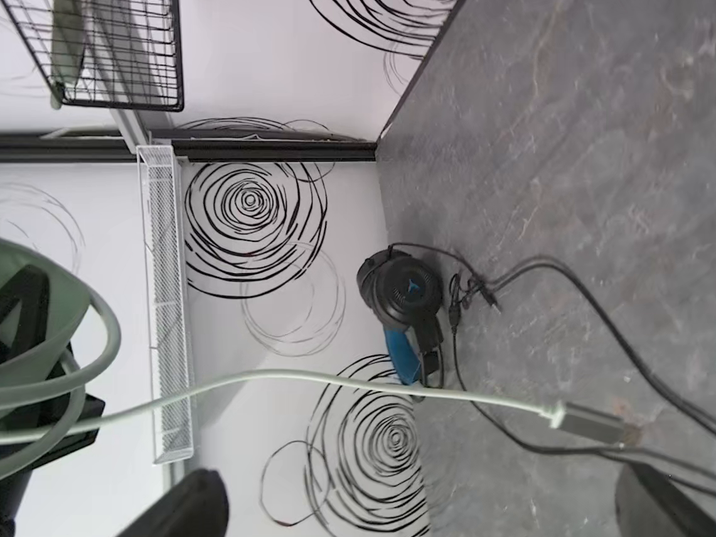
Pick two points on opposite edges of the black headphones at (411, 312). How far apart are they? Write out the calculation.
True size ≈ 8.8 cm
Endpoints: (384, 326), (442, 298)
Size in the image = √((442 - 384)² + (326 - 298)²) = 64 px
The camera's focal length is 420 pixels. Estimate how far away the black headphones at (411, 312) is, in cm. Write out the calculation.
Depth = focal length · true size / size in the image = 420 · 8.8 / 64 = 57.8 cm
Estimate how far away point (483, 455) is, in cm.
53.7
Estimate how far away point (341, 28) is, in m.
0.60
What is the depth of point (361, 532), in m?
0.74
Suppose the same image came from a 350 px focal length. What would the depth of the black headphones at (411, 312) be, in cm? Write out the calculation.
Depth = focal length · true size / size in the image = 350 · 8.8 / 64 = 48.1 cm
